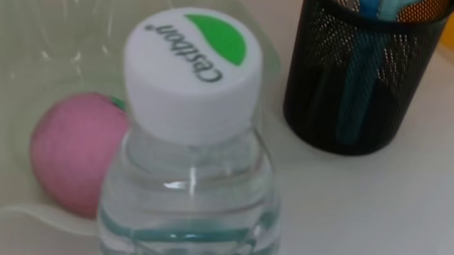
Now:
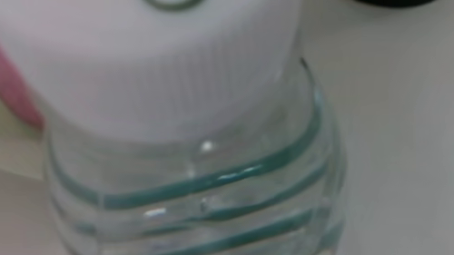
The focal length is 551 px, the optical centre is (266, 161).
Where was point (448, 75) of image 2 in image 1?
[376, 208]
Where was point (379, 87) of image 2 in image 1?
[324, 209]
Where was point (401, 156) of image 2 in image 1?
out of view
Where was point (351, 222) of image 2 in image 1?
out of view
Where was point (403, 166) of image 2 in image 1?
out of view
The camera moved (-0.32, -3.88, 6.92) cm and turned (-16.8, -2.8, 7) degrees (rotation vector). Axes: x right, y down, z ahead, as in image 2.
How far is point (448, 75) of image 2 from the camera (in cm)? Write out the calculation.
In image 1: (376, 208)
Lens distortion: small
With the camera's turn undone = (376, 208) rotated by (16.8, 2.8, -7) degrees = (402, 28)
Parallax in y = 28 − 75 = -47 px
Pixels from centre = 28 − 161 = -133 px
Depth = (focal length × move down − pixels from centre × move ahead) / parallax = (551 × (-3.88) − (-133) × 6.92) / (-47) = (-2137.88 − (-920.36)) / (-47) = -1217.52 / (-47) = 25.9 cm
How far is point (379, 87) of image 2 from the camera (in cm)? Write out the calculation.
In image 1: (324, 209)
Lens distortion: small
With the camera's turn undone = (324, 209) rotated by (16.8, 2.8, -7) degrees = (348, 36)
Parallax in y = 36 − 87 = -51 px
Pixels from centre = 36 − 161 = -125 px
Depth = (focal length × move down − pixels from centre × move ahead) / parallax = (551 × (-3.88) − (-125) × 6.92) / (-51) = (-2137.88 − (-865)) / (-51) = -1272.88 / (-51) = 25.0 cm
